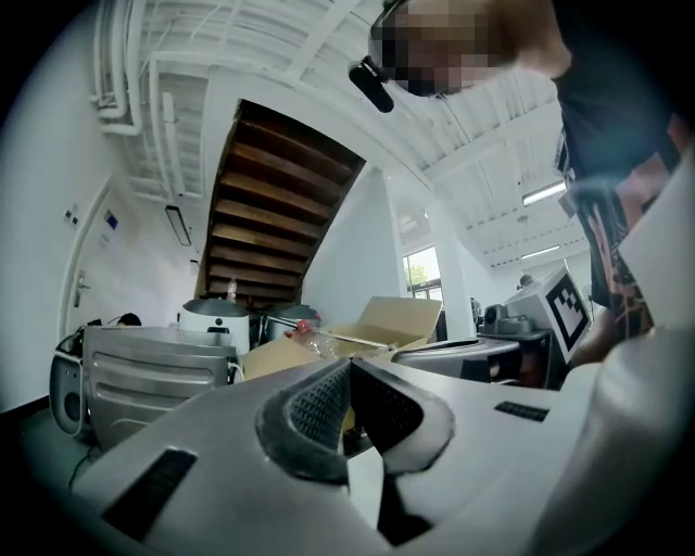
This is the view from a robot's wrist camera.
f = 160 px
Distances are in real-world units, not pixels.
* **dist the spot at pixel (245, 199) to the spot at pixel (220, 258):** 0.75m
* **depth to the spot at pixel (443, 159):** 1.44m
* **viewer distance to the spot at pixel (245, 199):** 1.37m
